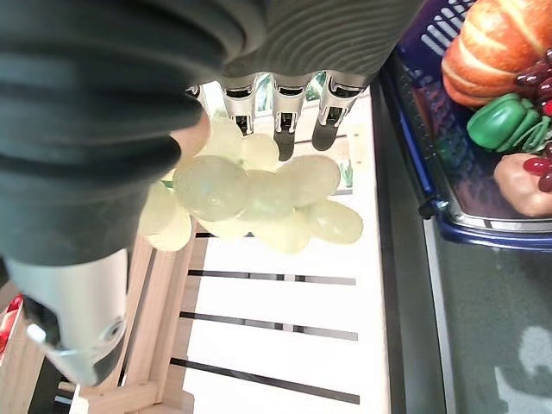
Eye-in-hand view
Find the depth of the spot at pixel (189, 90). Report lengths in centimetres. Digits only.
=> 6.3
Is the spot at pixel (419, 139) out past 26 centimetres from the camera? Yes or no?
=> Yes.
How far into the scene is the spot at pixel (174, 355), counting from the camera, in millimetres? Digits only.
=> 459
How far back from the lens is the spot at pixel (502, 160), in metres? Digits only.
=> 0.393
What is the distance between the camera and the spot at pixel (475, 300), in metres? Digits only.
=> 0.577
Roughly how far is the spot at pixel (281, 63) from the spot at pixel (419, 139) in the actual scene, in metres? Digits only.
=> 0.359
